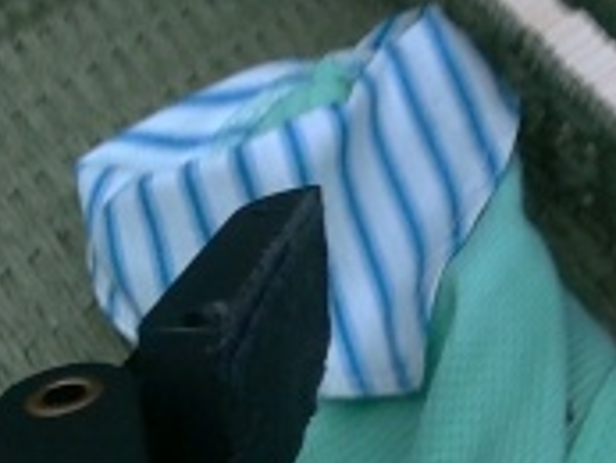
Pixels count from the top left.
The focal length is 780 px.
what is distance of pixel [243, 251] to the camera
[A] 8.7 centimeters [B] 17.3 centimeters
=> A
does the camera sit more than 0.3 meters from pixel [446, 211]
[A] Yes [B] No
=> B
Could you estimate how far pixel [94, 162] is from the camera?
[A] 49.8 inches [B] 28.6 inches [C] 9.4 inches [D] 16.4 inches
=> C
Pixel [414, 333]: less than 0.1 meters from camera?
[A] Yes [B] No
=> B
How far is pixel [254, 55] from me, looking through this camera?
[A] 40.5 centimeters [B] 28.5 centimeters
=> B
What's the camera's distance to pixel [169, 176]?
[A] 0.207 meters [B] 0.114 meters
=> A
